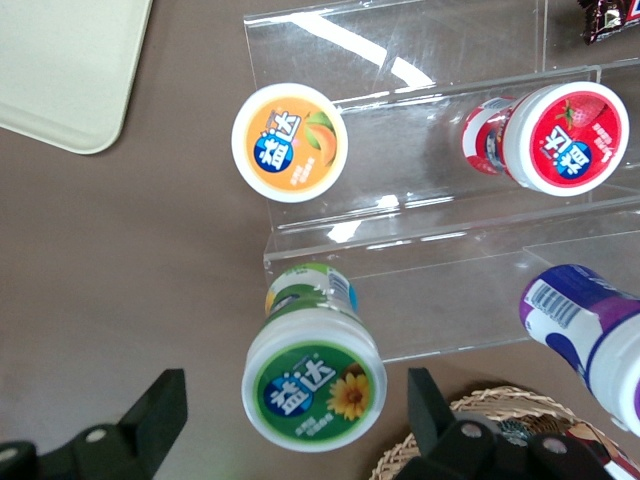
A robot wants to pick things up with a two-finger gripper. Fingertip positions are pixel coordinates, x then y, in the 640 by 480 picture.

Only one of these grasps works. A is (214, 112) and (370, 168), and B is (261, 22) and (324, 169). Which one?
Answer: A

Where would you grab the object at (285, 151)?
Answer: [[279, 69], [304, 213]]

